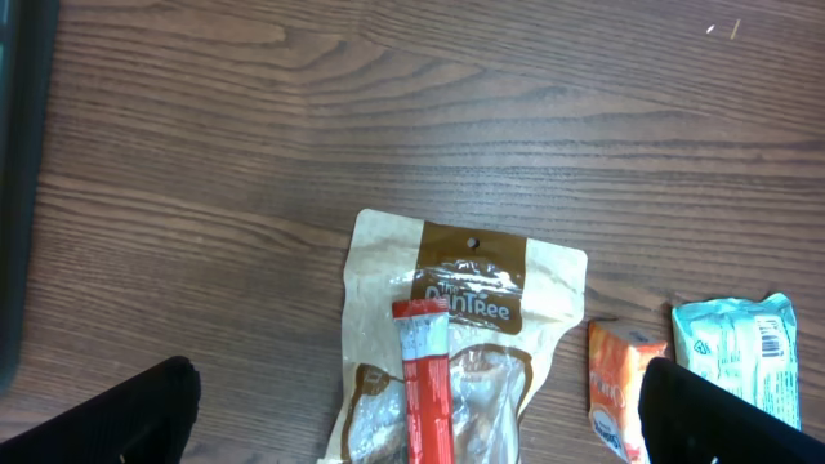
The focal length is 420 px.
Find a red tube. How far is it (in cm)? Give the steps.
Pixel: (419, 315)
Opposite edges: (405, 382), (449, 380)
Size in pixels = sqrt((449 - 405)^2 + (382 - 380)^2) = 44 px
Physical size ≈ 2.7 cm
Distance = focal length * physical size / size in pixels = 420 * 2.7 / 44 = 25.8 cm
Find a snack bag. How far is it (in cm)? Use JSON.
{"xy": [508, 279], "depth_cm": 26.5}
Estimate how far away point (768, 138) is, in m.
0.280
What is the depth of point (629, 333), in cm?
26.0
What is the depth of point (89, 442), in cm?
6.5
